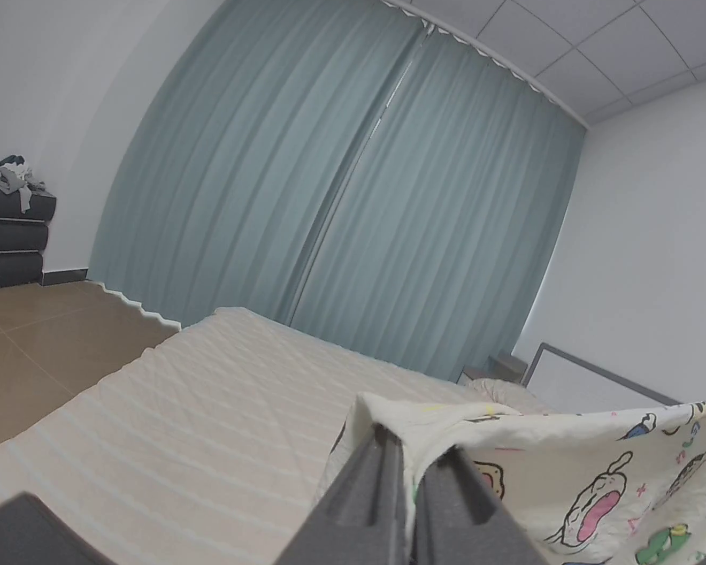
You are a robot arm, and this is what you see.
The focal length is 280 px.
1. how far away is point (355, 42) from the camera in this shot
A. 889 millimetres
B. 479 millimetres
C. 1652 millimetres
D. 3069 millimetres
C
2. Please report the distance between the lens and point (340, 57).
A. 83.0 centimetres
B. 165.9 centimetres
B
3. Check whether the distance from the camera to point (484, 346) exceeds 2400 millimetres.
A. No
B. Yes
A
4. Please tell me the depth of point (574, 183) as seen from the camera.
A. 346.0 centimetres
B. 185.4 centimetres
B
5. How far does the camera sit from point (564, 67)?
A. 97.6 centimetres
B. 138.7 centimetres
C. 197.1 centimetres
B
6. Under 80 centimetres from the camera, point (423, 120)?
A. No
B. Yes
A
